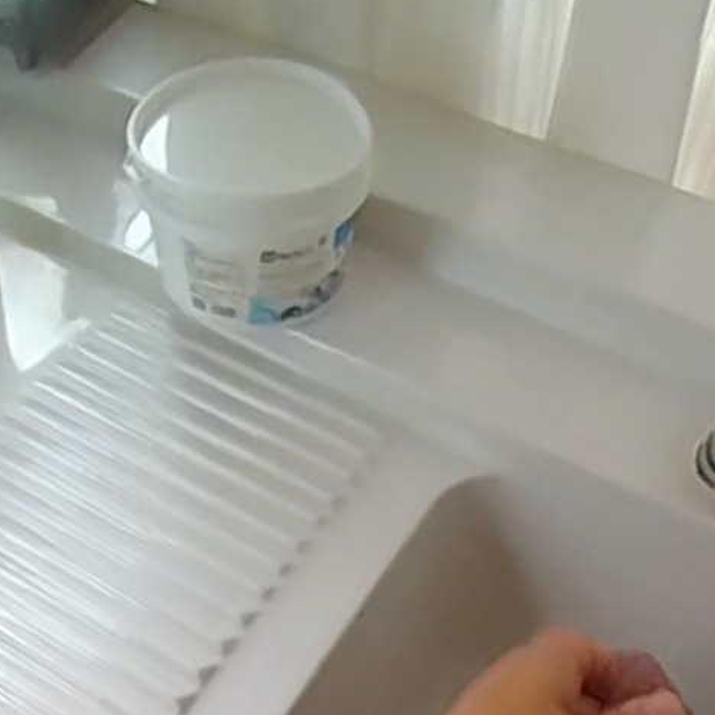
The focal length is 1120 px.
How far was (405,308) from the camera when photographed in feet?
2.280

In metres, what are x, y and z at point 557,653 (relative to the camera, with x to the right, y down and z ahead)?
(0.072, 0.106, 0.399)

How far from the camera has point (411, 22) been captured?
2.305 ft

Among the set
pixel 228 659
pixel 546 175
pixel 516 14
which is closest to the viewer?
pixel 228 659

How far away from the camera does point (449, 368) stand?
0.703m

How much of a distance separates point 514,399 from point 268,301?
17.8 centimetres

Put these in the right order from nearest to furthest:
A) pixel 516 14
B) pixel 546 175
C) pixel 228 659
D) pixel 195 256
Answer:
pixel 228 659 → pixel 195 256 → pixel 516 14 → pixel 546 175

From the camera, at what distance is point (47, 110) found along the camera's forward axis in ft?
2.485

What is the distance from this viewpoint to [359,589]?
55.4cm

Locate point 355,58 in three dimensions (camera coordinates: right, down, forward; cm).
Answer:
(-0.2, -19.4, 74.4)

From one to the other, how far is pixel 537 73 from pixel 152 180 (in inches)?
9.85

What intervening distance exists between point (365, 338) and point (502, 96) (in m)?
0.172

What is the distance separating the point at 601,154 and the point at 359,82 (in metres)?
0.168

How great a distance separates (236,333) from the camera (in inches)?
26.44

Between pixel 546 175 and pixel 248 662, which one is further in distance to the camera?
pixel 546 175

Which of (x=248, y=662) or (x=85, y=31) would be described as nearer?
(x=248, y=662)

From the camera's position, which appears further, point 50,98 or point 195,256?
point 50,98

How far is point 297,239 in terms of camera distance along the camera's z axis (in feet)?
1.937

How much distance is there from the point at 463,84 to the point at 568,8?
0.093 meters

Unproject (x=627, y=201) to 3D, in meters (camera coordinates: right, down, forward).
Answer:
(0.169, -0.097, 0.717)

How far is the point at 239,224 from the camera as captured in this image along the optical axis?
0.578 m

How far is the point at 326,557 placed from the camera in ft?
1.834

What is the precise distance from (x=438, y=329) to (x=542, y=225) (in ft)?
0.370
